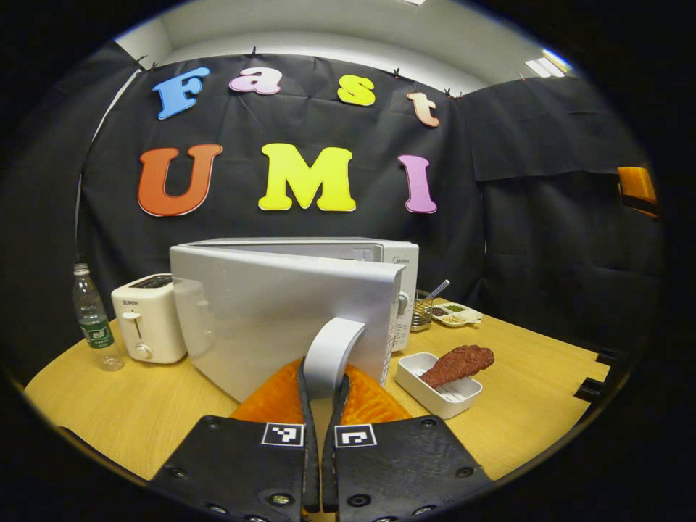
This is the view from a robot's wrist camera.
distant one of the spot at 372,243, the white tray at 440,402: The spot at 372,243
the white microwave oven at 373,250 distance from viewpoint: 380 mm
lens-to-spot at 217,164 distance: 624 mm
further back: the spot at 303,174 or the spot at 238,379: The spot at 303,174
Euclidean distance the white microwave oven at 373,250 to the white tray at 440,402: 281 mm
depth reading for the spot at 452,233: 983 mm
the spot at 338,168 depth value: 793 mm
